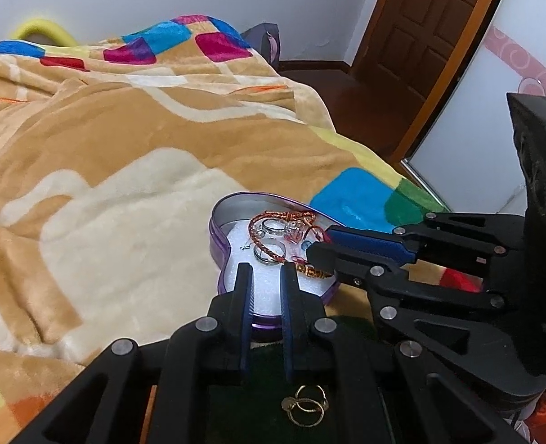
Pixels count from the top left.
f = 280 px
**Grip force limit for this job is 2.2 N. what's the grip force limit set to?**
The grip force limit is 2.2 N.

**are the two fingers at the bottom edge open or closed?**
open, with a gap between them

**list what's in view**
bed with patterned cover, purple-rimmed bowl, jewellery, door, black robot parts

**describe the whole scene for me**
A round container with a purple rim sits on a bed with a tan, cream and multicoloured cover, and it holds rings and a reddish bracelet. Black robot parts reach in from the bottom and right, and more jewellery lies on the cover near the bottom. A brown door and pale walls are in the background.

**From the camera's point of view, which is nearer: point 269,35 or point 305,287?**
Point 305,287.

